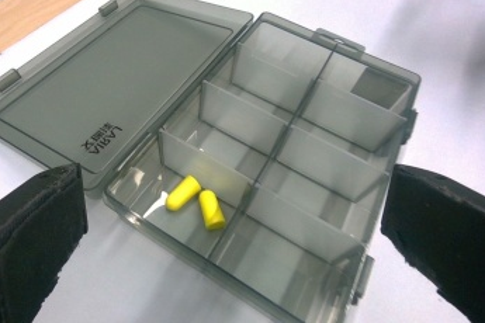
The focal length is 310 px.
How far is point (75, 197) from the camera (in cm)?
8.0
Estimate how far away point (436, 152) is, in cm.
23.9
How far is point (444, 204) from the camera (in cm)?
7.1
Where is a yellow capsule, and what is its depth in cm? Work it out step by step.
Pixel: (189, 187)
Endpoints: (166, 207), (196, 181)
Size in pixels = sqrt((196 - 166)^2 + (207 - 181)^2) = 40 px
Real size ≈ 2.5 cm
Distance = focal length * real size / size in pixels = 310 * 2.5 / 40 = 19.4 cm
